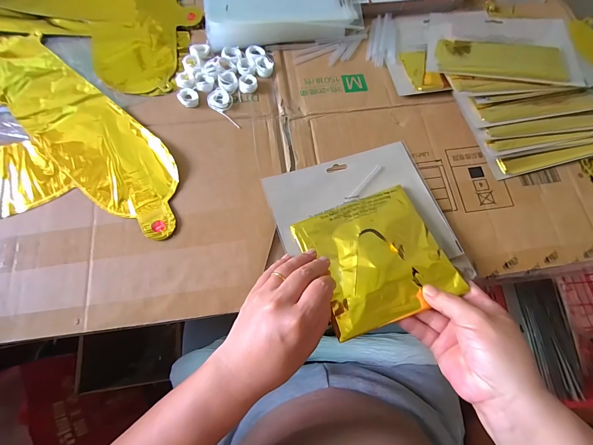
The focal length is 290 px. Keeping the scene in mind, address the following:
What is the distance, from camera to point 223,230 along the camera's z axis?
1.138 feet

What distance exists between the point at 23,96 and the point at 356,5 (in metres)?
0.502

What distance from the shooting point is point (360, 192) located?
36.0cm

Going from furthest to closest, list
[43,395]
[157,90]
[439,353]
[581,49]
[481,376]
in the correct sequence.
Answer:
[43,395]
[581,49]
[157,90]
[439,353]
[481,376]

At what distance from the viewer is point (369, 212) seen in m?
0.337

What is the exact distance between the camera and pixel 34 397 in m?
0.605

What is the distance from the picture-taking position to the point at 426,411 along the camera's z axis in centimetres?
39.1

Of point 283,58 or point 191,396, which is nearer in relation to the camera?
point 191,396

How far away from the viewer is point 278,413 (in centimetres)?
36.3

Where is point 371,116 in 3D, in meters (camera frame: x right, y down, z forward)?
(0.104, -0.147, 0.402)

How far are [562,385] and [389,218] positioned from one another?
49.4 cm

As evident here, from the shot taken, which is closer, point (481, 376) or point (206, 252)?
point (481, 376)

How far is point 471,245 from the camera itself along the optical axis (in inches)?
13.90

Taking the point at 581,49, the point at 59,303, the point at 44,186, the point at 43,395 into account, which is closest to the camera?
the point at 59,303

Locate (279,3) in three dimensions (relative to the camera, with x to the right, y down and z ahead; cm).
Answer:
(-2.6, -33.6, 44.5)

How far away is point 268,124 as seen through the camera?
0.396m

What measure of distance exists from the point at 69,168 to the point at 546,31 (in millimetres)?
701

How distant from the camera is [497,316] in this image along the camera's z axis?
0.820 feet

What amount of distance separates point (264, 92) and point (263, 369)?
0.358 metres

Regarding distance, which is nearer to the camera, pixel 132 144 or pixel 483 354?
pixel 483 354

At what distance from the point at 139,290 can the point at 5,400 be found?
676 millimetres

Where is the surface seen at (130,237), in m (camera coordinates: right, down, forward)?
(-0.193, 0.018, 0.337)

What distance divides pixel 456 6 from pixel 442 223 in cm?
40.0
